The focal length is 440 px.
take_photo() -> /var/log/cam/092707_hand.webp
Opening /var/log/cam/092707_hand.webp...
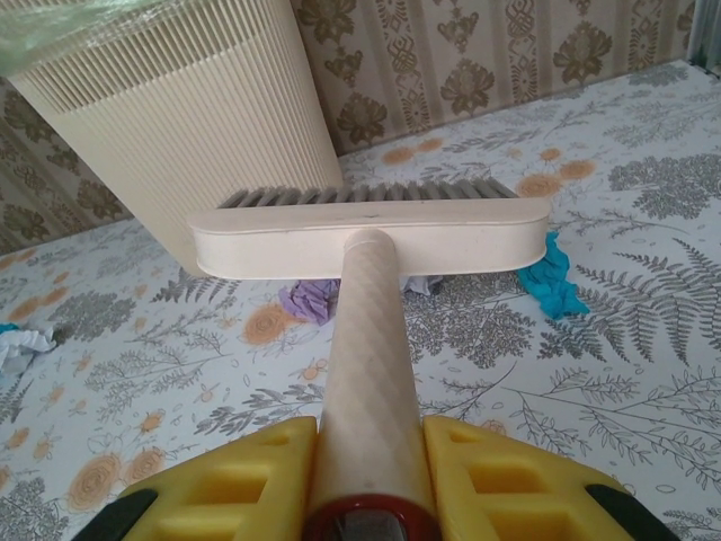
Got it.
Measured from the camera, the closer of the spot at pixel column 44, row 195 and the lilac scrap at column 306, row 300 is the lilac scrap at column 306, row 300.
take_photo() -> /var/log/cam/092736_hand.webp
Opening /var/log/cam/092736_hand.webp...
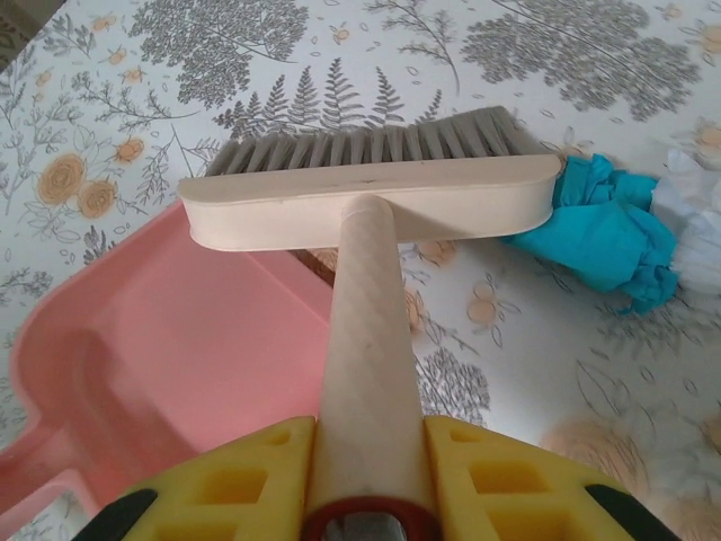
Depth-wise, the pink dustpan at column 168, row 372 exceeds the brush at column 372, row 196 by 48 millimetres.
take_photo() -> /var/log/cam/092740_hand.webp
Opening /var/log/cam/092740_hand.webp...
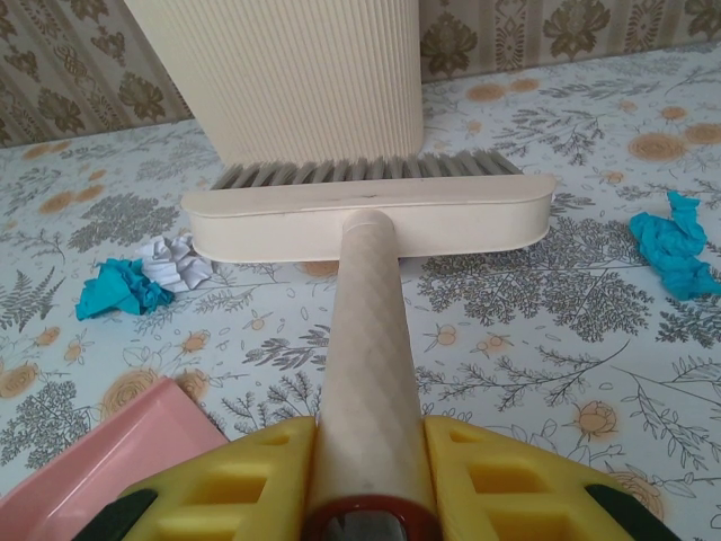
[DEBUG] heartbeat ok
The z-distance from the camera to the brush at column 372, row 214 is 167 millimetres.
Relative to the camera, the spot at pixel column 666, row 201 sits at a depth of 318 millimetres.
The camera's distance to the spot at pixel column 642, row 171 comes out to 342 millimetres.
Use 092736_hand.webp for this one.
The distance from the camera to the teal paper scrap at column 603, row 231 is 175 millimetres.
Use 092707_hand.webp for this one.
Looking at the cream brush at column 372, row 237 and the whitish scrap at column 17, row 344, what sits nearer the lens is the cream brush.
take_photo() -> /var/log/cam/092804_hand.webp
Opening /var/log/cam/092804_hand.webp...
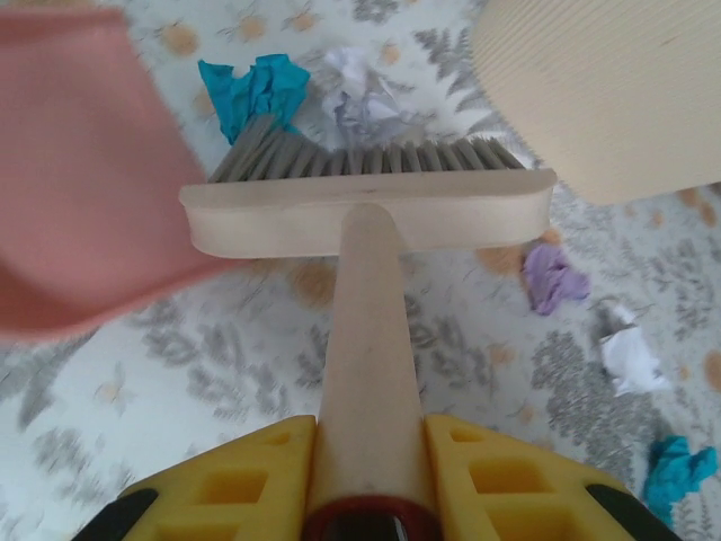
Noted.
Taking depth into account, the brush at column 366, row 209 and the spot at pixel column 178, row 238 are 113 millimetres apart.
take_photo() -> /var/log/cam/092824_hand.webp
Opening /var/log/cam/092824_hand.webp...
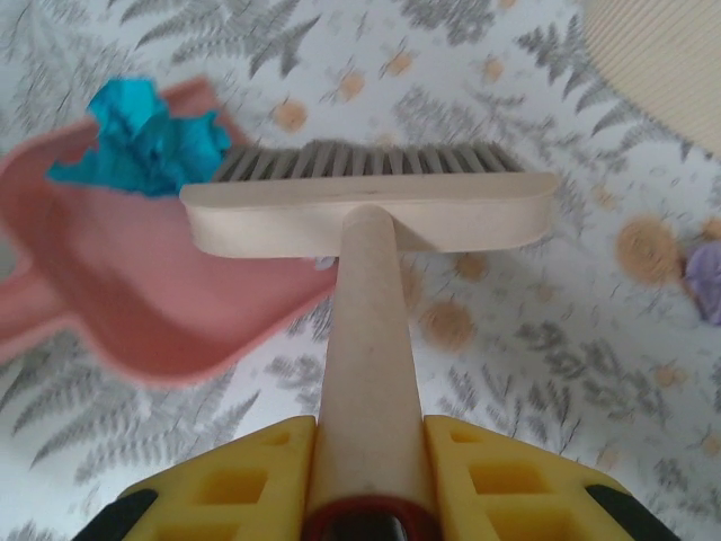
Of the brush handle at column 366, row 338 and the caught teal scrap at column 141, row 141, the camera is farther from the caught teal scrap.
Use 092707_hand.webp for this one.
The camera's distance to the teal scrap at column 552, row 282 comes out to 309 millimetres.
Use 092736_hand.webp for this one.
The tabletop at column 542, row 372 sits 191 millimetres from the camera.
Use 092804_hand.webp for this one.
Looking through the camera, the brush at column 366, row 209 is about 166 millimetres away.
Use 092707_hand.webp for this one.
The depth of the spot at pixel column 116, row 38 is 290 millimetres.
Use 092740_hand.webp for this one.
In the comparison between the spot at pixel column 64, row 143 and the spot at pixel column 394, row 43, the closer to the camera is the spot at pixel column 394, row 43.
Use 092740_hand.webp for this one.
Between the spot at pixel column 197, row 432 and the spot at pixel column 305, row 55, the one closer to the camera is the spot at pixel column 197, row 432.
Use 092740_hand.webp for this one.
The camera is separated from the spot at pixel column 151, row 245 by 378 millimetres.
